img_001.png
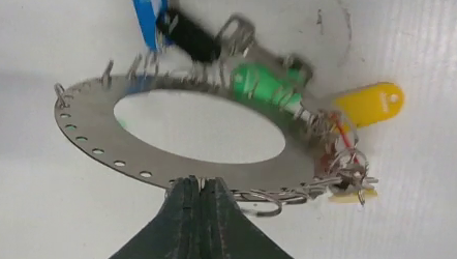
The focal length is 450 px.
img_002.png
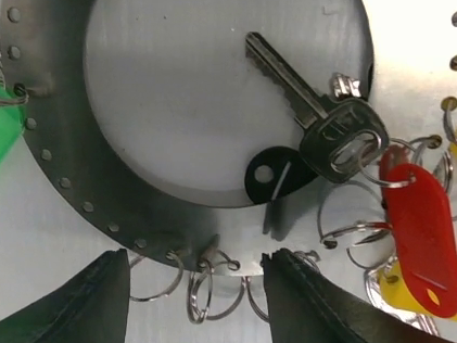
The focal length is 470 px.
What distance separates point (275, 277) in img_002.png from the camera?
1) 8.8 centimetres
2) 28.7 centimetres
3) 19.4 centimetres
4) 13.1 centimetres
4) 13.1 centimetres
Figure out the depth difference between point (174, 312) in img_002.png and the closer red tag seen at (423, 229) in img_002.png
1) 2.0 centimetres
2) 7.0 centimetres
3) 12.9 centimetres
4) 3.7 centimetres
4) 3.7 centimetres
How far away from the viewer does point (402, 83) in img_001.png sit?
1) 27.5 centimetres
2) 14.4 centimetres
1) 27.5 centimetres
